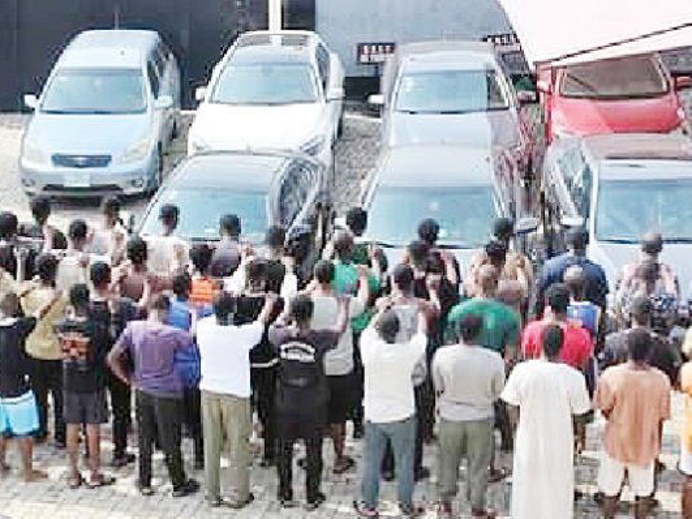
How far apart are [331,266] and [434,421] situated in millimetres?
1727

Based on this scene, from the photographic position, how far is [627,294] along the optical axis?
39.9ft

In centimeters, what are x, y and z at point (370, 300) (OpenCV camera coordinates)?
(19, 31, 1182)

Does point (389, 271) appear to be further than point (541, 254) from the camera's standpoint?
No

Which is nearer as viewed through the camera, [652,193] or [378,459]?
[378,459]

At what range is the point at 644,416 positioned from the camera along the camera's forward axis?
10368 mm

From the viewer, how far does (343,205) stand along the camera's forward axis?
1854 cm

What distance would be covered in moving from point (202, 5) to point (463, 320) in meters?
13.6

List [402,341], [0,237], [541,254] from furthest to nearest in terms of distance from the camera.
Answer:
[541,254]
[0,237]
[402,341]

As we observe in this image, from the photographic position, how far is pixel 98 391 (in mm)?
11492

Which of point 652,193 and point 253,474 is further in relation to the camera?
point 652,193

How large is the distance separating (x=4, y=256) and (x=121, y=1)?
460 inches

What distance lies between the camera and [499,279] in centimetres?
1176

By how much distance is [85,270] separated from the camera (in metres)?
12.2

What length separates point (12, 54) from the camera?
23371mm

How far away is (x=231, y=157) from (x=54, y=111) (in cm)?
457

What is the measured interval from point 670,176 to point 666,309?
9.91ft

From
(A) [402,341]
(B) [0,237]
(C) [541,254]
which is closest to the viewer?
(A) [402,341]

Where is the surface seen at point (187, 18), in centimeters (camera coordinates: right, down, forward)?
(-234, -354, 2319)

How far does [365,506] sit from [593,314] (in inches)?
84.7

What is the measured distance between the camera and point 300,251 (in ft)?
40.9

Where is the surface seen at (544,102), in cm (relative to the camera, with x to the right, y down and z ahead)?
(249, -197, 1970)

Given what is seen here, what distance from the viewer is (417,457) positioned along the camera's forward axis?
1173 centimetres
